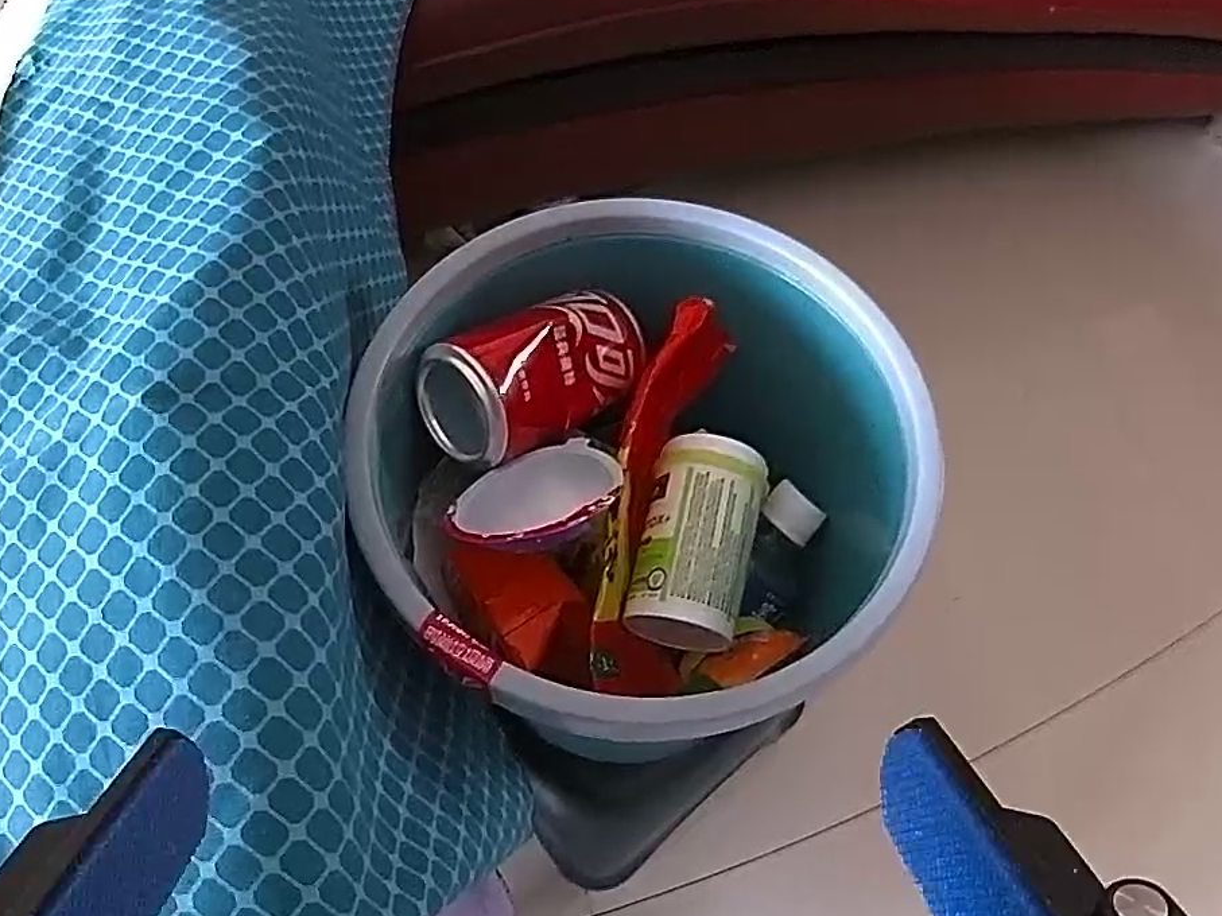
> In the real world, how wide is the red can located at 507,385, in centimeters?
5.6 centimeters
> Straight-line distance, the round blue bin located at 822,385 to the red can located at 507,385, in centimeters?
14.8 centimeters
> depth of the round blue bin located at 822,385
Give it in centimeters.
36.6 centimeters
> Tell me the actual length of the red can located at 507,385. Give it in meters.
0.104 meters
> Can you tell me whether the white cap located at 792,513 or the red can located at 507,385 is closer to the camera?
the red can
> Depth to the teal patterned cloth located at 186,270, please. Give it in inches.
10.2 inches
